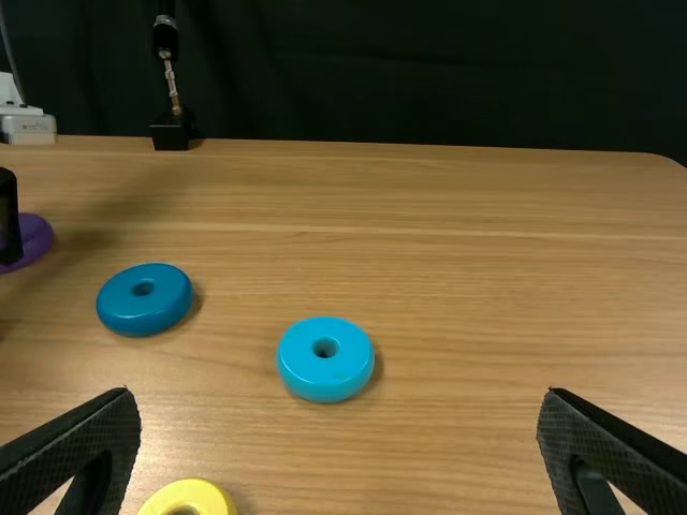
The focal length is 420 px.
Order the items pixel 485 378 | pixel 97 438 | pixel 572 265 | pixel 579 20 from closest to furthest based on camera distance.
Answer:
pixel 97 438 < pixel 485 378 < pixel 572 265 < pixel 579 20

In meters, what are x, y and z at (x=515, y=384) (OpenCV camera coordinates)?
(0.118, 0.083, 0.273)

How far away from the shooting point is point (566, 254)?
1.282 ft

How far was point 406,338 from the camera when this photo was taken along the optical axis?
0.303 metres

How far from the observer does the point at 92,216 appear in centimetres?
42.7

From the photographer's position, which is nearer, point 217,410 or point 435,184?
point 217,410

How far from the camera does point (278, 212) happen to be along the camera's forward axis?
1.442 feet

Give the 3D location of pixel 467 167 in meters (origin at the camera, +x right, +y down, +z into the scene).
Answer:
(0.170, -0.119, 0.541)

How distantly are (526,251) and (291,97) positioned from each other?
459mm

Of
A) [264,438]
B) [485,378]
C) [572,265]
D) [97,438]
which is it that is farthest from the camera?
[572,265]

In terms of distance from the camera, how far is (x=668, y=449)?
0.064 metres

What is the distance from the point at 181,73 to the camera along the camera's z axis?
674 mm

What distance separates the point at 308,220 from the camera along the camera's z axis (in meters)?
0.429

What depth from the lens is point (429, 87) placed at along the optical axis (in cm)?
64.6

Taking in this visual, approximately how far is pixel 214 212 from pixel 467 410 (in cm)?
31.0

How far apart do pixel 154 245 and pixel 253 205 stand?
0.112m

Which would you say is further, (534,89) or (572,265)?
(534,89)

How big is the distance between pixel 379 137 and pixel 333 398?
0.537 metres

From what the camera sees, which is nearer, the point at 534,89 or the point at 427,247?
the point at 427,247

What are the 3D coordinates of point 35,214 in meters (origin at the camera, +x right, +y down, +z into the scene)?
(-0.313, -0.047, 0.429)

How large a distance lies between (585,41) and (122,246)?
66.1 cm

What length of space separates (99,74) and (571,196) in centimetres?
72.8

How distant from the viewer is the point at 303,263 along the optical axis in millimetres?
371
